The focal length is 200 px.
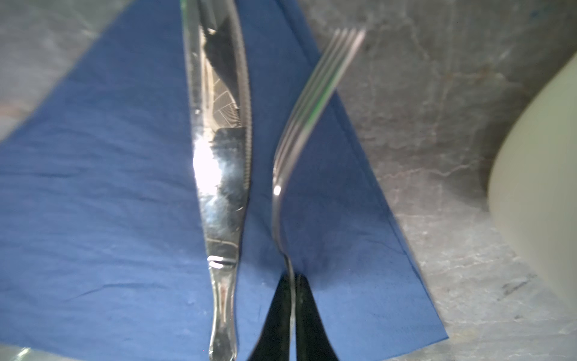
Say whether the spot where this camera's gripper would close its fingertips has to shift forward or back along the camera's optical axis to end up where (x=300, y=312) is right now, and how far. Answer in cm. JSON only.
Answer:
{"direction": "back", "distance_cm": 2.3}

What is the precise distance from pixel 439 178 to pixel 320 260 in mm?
55

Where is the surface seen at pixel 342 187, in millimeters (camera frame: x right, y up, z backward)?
(18, -5, -72)

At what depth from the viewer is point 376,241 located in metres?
0.086

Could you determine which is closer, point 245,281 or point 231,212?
point 231,212

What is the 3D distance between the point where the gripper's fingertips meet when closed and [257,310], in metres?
0.027

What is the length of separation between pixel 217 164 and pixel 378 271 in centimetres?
8.6

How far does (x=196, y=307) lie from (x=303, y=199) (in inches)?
3.19

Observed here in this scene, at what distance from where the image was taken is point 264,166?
6.7 centimetres

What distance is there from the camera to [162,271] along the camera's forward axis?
0.292 feet

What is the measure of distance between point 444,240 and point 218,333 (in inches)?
4.93

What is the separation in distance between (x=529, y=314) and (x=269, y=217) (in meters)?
0.179

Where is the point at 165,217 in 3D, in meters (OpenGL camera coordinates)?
(-0.047, -0.015, -0.075)

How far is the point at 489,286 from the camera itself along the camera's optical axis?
0.109m

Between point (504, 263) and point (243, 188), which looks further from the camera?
point (504, 263)

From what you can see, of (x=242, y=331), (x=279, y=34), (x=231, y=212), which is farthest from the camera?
(x=242, y=331)

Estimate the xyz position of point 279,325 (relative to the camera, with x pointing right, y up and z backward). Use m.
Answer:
(-0.004, -0.047, -0.067)

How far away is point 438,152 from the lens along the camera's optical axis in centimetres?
6.9

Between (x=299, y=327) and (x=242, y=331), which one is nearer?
(x=299, y=327)

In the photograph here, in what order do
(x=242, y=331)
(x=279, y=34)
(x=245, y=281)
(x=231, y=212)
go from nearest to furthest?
(x=279, y=34) → (x=231, y=212) → (x=245, y=281) → (x=242, y=331)

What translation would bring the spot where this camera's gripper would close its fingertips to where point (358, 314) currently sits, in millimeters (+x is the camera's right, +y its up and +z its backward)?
(38, -22, -17)

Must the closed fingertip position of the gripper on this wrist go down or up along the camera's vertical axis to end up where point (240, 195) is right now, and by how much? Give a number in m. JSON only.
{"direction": "up", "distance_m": 0.043}

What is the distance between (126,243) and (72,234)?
0.018 metres

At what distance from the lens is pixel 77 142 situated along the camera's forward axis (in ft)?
0.197

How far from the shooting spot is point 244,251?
0.085m

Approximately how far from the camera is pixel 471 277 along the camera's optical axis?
0.104 metres

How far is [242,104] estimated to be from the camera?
5.7 cm
